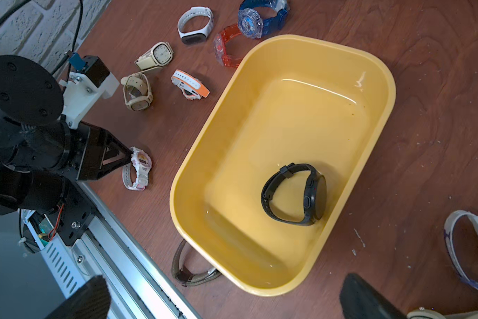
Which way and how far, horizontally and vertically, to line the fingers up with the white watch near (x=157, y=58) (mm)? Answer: Move 129mm left and 45mm up to align with the white watch near (x=157, y=58).
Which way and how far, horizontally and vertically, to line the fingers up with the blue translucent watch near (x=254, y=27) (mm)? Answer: Move 35mm right and 90mm up to align with the blue translucent watch near (x=254, y=27).
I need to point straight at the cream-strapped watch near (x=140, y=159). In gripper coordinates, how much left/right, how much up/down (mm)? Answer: To center the cream-strapped watch near (x=140, y=159) on the tool axis, the gripper moves 134mm left and 75mm down.
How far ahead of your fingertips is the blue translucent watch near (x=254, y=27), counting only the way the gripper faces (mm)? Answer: Approx. 317mm.
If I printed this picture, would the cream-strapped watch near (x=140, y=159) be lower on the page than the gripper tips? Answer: No.
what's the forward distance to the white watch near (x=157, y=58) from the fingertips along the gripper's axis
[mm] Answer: Something like 382mm.
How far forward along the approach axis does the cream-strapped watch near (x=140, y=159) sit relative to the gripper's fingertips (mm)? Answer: 253mm along the approach axis.
